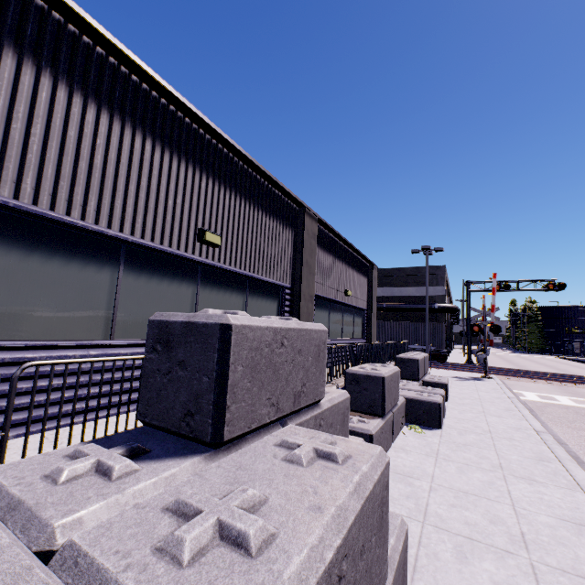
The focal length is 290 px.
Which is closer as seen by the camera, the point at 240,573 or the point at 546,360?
the point at 240,573

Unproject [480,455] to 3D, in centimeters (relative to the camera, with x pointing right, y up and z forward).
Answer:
(447, -388, 699)

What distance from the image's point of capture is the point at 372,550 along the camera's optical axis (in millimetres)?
1875

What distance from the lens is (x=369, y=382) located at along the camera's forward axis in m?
6.91

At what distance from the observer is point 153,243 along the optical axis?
4665 millimetres

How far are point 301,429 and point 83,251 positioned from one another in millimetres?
3609

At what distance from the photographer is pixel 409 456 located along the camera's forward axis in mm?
6712

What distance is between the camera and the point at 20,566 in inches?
42.4

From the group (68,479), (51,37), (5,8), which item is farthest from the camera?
(51,37)

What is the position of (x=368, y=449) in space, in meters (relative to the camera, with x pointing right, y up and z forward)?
(0.60, -1.24, 2.33)

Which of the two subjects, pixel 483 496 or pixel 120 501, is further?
pixel 483 496

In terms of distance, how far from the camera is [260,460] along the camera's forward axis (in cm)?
204

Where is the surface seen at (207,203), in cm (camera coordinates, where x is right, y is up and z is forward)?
(-165, 173, 568)

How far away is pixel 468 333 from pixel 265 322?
33.9 metres

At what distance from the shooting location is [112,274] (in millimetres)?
4229

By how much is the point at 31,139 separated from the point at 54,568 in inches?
163

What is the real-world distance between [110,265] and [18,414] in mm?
2031

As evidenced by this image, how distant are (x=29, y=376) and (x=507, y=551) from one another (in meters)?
6.32

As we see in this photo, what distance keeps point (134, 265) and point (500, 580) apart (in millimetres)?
6226

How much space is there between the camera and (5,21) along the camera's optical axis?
3.17 meters

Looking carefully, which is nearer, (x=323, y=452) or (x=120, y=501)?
(x=120, y=501)

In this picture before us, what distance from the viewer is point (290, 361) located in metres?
2.99

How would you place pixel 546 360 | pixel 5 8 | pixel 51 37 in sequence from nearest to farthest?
1. pixel 5 8
2. pixel 51 37
3. pixel 546 360
